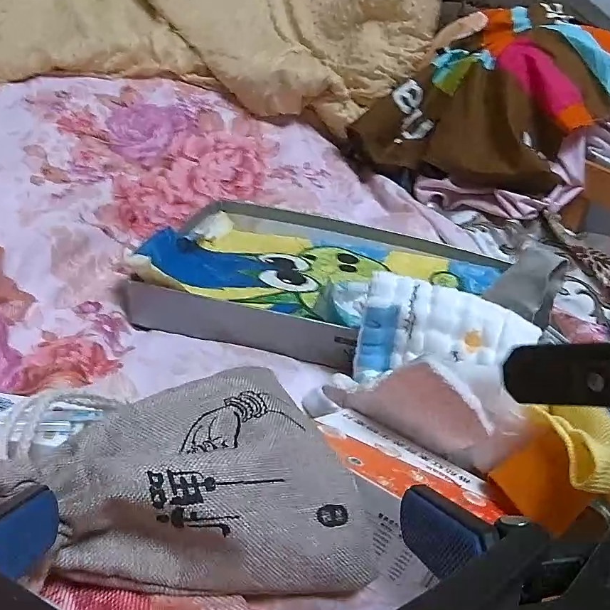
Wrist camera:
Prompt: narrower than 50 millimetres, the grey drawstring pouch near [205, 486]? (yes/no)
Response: no

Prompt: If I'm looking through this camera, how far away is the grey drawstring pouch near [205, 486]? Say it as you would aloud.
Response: one hundred sixty-seven millimetres

